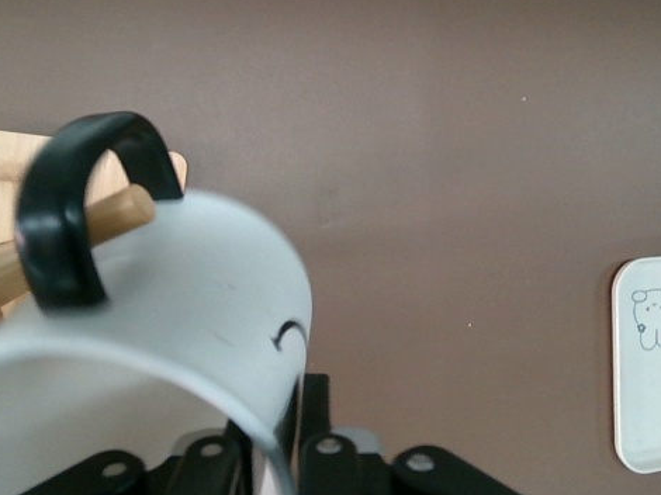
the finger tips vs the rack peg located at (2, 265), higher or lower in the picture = lower
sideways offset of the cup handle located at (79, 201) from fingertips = 3.6 cm left
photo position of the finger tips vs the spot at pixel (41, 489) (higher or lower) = higher
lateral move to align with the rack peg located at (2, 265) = 6.9 cm left
